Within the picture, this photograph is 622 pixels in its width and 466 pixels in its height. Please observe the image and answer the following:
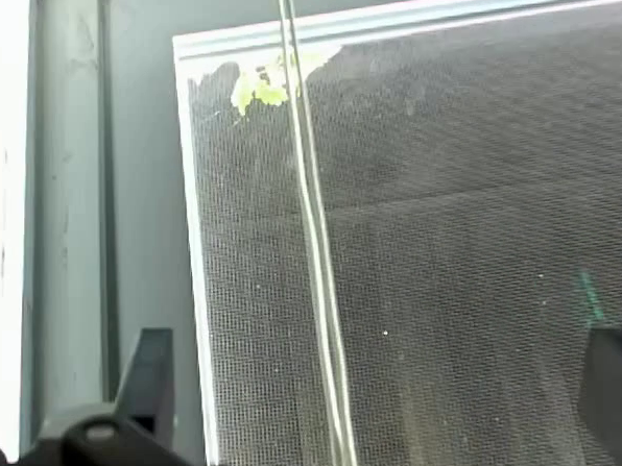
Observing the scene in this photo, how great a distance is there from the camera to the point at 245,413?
0.953 feet

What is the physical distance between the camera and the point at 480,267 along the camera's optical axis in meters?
0.318

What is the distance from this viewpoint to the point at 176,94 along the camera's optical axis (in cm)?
32.2

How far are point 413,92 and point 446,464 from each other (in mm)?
155

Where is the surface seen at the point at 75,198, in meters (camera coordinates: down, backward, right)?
(-0.014, -0.295, -0.093)

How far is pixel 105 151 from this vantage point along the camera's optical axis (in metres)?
0.309

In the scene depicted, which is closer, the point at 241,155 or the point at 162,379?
the point at 162,379

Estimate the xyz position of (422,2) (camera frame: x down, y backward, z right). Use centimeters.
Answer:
(-9.9, -33.9, 4.7)

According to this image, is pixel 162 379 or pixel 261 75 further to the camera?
pixel 261 75

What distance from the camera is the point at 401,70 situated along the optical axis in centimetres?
33.9

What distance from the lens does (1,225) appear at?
26.3 cm

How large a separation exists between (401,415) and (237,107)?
0.143 metres

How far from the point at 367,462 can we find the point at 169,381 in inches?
6.78

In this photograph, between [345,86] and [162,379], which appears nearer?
[162,379]

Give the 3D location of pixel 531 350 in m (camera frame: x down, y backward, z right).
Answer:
(0.047, -0.309, 0.086)

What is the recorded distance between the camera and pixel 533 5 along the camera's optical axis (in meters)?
0.345

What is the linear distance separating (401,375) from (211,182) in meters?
0.109

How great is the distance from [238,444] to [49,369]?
76 mm

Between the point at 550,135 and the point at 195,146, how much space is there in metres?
0.150

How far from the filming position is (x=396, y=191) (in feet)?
1.070

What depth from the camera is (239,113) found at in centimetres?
32.5
